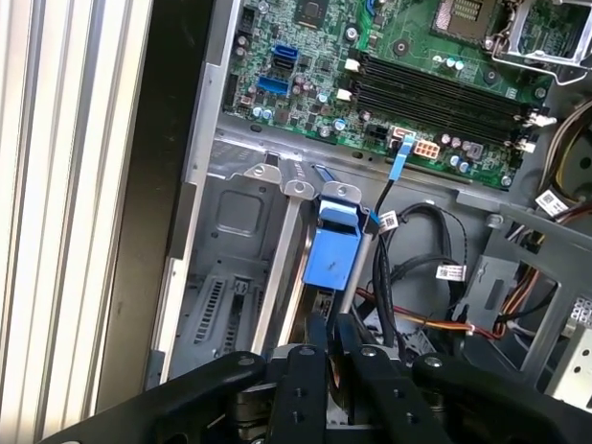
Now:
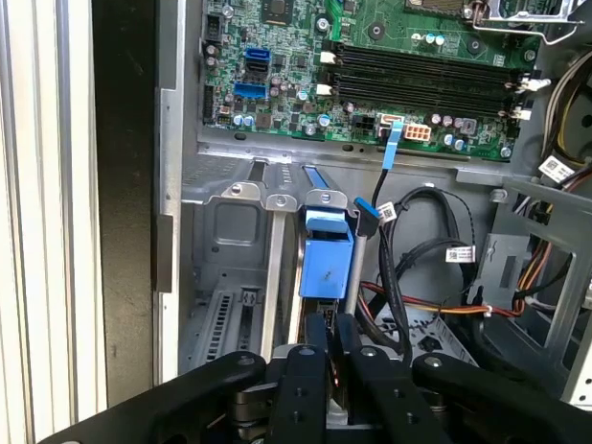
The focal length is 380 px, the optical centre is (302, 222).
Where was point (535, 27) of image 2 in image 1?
[549, 67]
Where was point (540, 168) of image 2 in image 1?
[537, 200]
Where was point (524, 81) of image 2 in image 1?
[532, 115]
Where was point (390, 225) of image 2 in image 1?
[388, 235]
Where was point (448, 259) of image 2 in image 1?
[438, 275]
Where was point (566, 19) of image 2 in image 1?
[579, 64]
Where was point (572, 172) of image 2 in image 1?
[566, 208]
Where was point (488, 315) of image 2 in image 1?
[470, 333]
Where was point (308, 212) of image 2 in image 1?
[323, 202]
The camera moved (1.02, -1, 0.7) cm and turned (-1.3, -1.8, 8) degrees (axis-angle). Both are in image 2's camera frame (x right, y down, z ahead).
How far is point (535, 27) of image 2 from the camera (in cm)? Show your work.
In image 1: (549, 67)
Lens distortion: small
With the camera's turn undone = (549, 67) rotated by (1.3, 1.8, -8) degrees = (544, 19)
Parallax in x = 544 - 535 = 9 px, too small to triangulate
Estimated depth ≈ 26.8 cm
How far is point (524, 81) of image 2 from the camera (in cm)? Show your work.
In image 1: (532, 115)
Lens distortion: small
With the camera's turn undone = (532, 115) rotated by (1.3, 1.8, -8) degrees = (532, 71)
Parallax in y = 71 - 81 = -10 px
Pixels from centre = 71 - 222 = -151 px
Depth = (focal length · move down - pixels from centre · move ahead) / parallax = (380 · (-1) - (-151) · 0.7) / (-10) = (-380 - (-105.7)) / (-10) = -274.3 / (-10) = 27.4 cm
